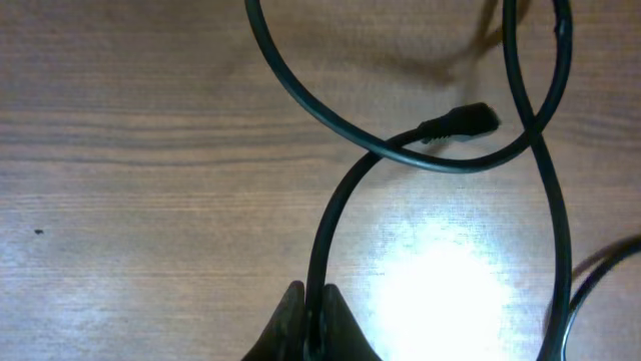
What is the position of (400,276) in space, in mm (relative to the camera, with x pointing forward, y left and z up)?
(204, -52, -61)

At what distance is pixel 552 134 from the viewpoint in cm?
17.9

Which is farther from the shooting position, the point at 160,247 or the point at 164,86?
the point at 160,247

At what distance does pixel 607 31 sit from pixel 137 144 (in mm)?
256

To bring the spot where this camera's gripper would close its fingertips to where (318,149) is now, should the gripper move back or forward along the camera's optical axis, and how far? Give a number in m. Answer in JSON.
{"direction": "forward", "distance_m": 0.088}

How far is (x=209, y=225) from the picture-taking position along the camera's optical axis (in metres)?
0.195

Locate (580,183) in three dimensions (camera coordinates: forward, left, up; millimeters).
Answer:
(187, -152, -2)

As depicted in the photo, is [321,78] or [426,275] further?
[426,275]

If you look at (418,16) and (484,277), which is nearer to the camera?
(418,16)

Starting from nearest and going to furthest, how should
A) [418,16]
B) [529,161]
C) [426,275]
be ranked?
[418,16] → [529,161] → [426,275]

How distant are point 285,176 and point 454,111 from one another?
0.323ft

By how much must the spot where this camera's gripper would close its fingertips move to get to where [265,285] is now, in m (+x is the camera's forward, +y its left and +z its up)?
(0.112, 0.033, -0.032)

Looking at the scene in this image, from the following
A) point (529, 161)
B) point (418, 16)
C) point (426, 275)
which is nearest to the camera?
point (418, 16)

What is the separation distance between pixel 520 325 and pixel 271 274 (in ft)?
0.552

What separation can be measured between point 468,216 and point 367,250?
2.50 inches

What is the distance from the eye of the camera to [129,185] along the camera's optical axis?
189mm

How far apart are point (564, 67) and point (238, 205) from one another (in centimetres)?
18.9

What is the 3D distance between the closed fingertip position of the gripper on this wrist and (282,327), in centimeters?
3.0

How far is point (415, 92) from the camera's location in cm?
17.4

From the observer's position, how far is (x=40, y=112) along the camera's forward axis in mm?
177

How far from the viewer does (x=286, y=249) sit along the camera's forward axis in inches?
7.86

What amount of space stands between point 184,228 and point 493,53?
198mm

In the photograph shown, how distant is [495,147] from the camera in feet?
0.596

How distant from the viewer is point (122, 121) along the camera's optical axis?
0.179 meters

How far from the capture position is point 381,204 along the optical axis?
0.191m

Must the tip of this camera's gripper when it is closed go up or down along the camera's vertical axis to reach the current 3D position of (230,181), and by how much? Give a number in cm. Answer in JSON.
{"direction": "up", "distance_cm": 3.4}

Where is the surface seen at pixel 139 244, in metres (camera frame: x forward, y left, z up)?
(0.200, 0.110, -0.040)
